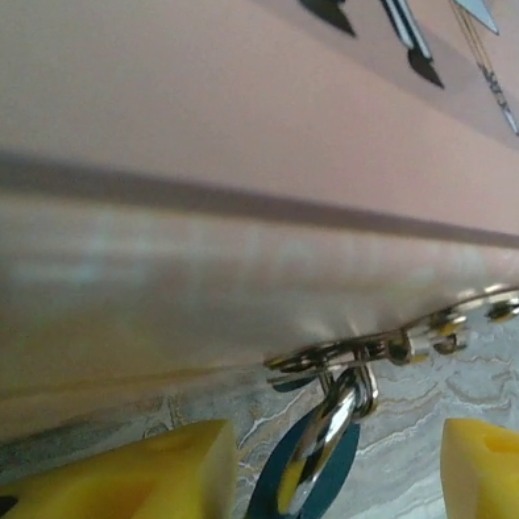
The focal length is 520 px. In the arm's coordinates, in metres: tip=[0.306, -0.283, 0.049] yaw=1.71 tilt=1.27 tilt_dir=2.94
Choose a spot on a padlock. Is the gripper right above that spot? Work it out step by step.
Padlock: at (299, 495)
Where the gripper would land: (337, 446)
Offset right in the image ≈ -0.004 m
Offset up in the image ≈ -0.008 m
Image right, in the arm's axes = (cos(yaw), sin(yaw)) = (cos(1.71), sin(1.71)) = (-0.139, 0.990)
Image up, in the arm's axes = (-sin(yaw), cos(yaw)) = (-0.990, -0.139)
Move = offset right × image right + offset up × image up = -0.004 × (-0.139, 0.990) + (-0.008) × (-0.990, -0.139) = (0.008, -0.003) m
Goal = tip + move = (0.306, -0.283) + (0.008, -0.003) = (0.314, -0.286) m
Length of the move = √(0.008² + (-0.003)²) = 0.009 m
Lined up (within 0.02 m)? 0.009 < 0.02, so yes
